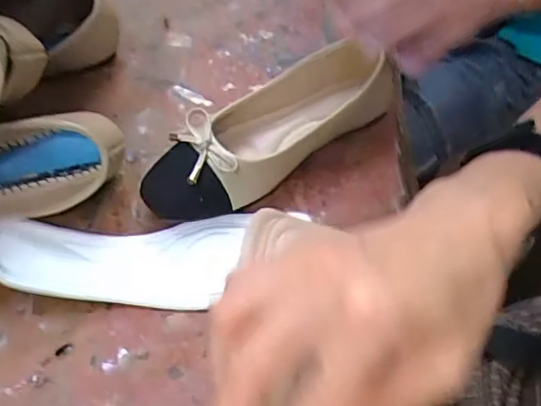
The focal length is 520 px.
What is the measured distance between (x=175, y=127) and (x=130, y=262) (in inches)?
5.76

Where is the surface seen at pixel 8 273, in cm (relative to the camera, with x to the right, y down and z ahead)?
(-17.6, 4.7, 34.7)

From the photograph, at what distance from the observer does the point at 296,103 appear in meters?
0.47

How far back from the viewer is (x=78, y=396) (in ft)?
1.09

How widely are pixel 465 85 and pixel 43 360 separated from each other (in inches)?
21.33

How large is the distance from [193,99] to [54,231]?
193 mm

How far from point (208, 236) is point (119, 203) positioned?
83 mm

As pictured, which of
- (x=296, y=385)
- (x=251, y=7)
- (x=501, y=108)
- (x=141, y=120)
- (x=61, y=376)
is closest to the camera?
(x=296, y=385)

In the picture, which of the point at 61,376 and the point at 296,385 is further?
the point at 61,376

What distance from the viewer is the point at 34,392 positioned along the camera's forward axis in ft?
1.09

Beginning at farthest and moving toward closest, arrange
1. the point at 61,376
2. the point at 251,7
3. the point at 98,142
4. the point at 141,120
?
the point at 251,7 → the point at 141,120 → the point at 98,142 → the point at 61,376

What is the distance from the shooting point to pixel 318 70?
45.6 cm

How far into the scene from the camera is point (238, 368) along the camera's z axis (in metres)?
0.19

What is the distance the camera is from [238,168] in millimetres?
388

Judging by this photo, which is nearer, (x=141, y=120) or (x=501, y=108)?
(x=141, y=120)

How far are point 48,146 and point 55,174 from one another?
0.02m

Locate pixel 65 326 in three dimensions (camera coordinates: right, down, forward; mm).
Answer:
(-142, 85, 360)

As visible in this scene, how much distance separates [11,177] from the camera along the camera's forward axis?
41.7 cm

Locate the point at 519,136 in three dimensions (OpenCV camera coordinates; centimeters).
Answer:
(12.9, -3.4, 26.8)

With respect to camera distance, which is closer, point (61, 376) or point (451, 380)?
point (451, 380)

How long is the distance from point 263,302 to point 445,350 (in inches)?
2.78

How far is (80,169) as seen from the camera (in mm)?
430

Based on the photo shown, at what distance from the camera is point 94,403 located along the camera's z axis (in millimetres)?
330
